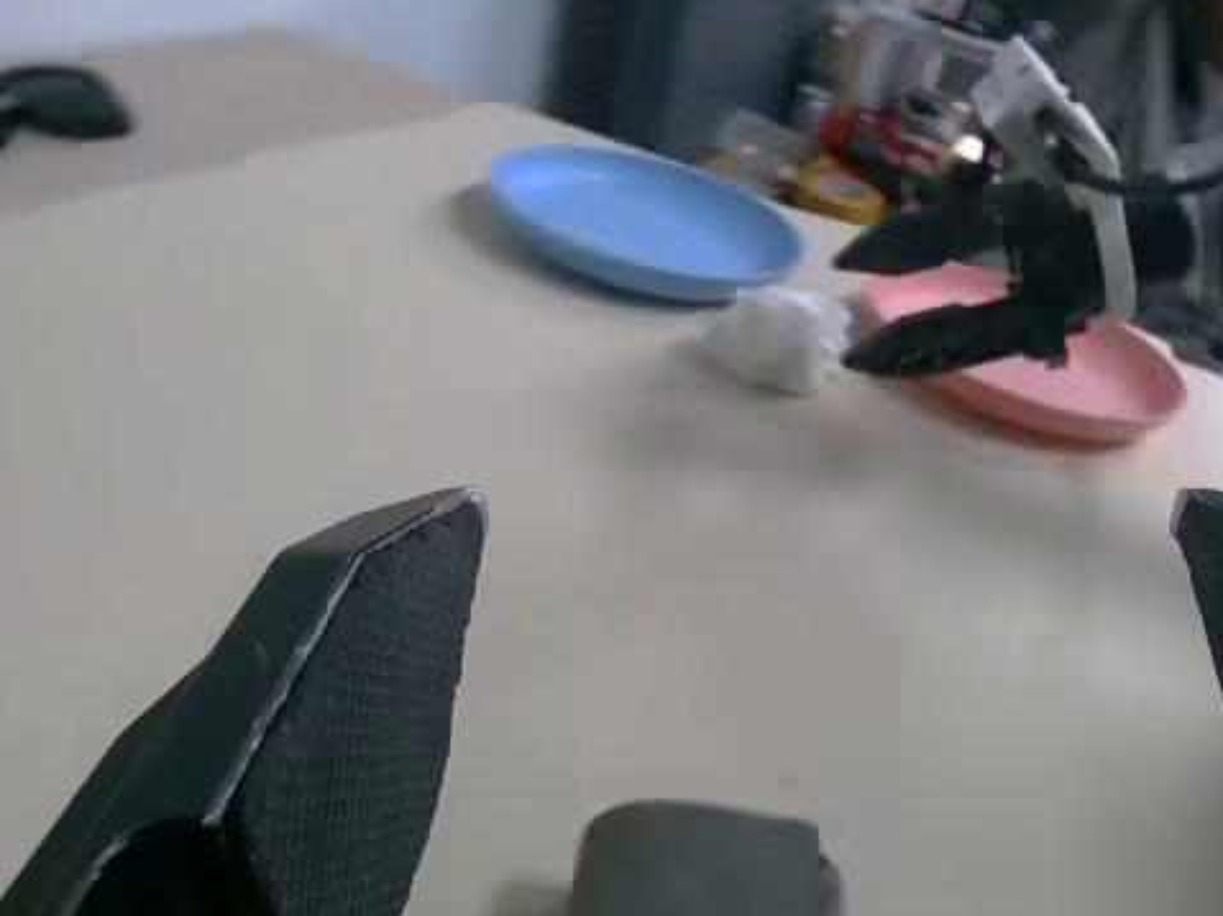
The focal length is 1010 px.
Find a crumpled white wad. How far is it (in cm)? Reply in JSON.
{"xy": [781, 339], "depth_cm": 48.3}
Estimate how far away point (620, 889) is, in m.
0.211
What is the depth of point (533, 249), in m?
0.556
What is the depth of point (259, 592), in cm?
7.2
